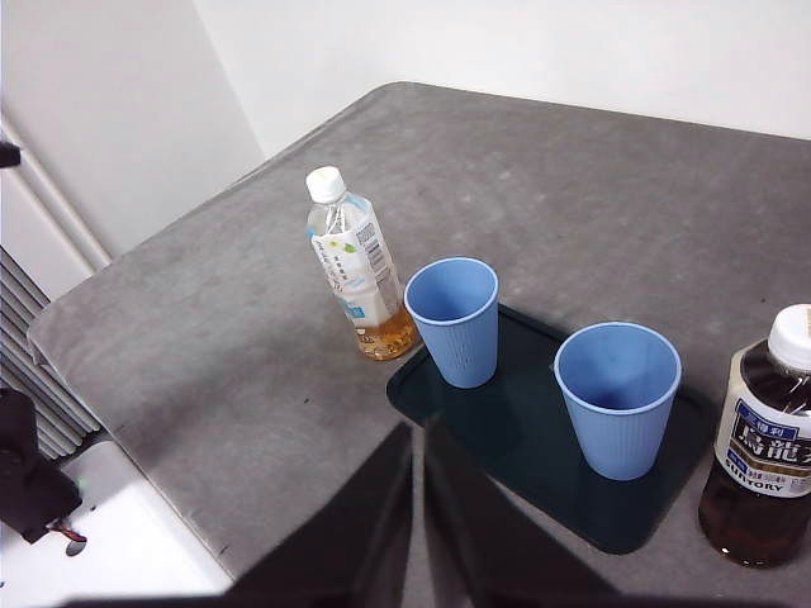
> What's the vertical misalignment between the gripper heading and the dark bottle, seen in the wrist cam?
down 10.8 cm
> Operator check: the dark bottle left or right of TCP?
right
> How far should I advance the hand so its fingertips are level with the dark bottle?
approximately 15.2 cm
